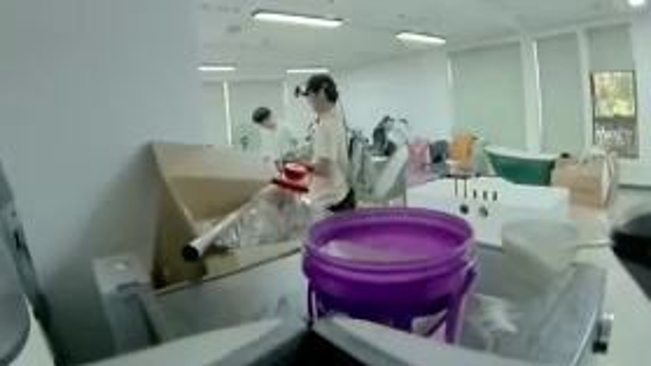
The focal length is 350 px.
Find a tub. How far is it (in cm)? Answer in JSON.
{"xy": [393, 262], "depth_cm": 25.6}
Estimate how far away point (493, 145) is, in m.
5.368
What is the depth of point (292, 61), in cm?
605.6
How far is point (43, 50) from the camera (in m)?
1.096
